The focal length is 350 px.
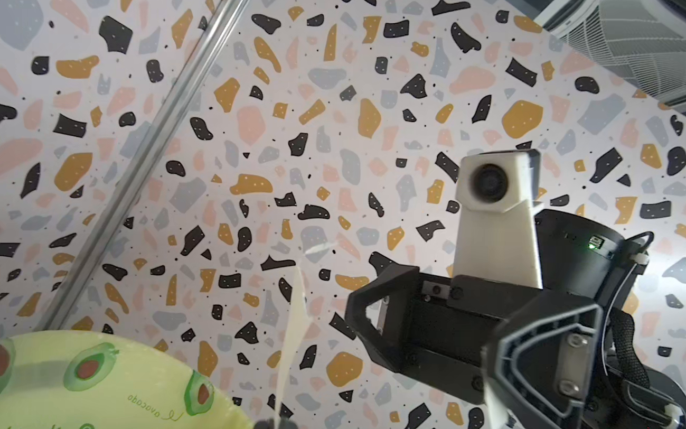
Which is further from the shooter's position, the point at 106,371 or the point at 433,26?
the point at 433,26

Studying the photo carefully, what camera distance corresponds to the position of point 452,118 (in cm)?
63.9

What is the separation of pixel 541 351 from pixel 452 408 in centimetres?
51.1

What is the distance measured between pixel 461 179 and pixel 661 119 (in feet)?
1.963

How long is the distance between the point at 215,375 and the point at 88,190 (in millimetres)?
367

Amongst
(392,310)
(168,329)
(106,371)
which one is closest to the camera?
(392,310)

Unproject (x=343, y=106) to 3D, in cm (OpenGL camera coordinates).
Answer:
(-0.6, 16.7, -61.9)

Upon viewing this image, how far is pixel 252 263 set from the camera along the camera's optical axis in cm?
60.5

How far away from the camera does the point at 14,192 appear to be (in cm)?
38.3

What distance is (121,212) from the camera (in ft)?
1.873

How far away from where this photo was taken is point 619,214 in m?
0.652

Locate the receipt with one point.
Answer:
(291,324)

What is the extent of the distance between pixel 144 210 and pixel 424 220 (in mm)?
489

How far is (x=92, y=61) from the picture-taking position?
398 millimetres

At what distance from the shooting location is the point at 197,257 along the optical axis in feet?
1.956

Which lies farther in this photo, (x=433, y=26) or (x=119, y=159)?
(x=433, y=26)

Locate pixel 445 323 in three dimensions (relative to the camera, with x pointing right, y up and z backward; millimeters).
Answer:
(61, -65, -234)

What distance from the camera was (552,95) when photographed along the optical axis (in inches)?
25.75
